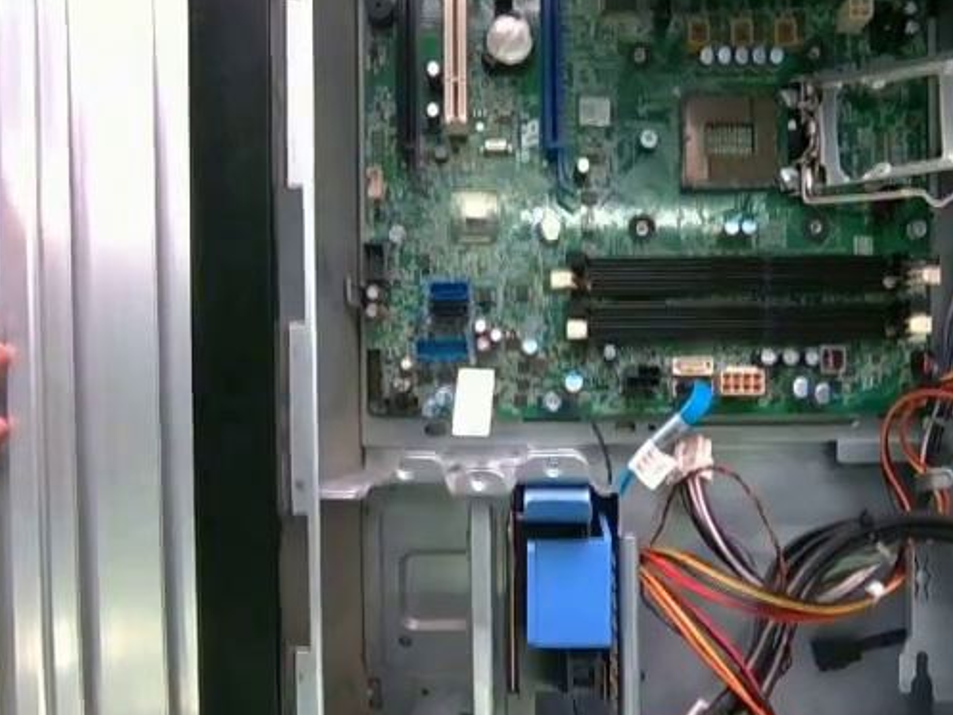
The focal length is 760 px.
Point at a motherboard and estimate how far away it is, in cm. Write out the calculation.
Location: (635, 198)
Opposite edges: (365, 191), (919, 191)
Size in pixels = 919 − 365 = 554 px
Real size ≈ 23.0 cm
Depth = focal length × real size / size in pixels = 760 × 23.0 / 554 = 31.6 cm
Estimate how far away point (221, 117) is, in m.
0.170
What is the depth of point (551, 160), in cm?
32.5
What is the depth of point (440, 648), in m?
0.342
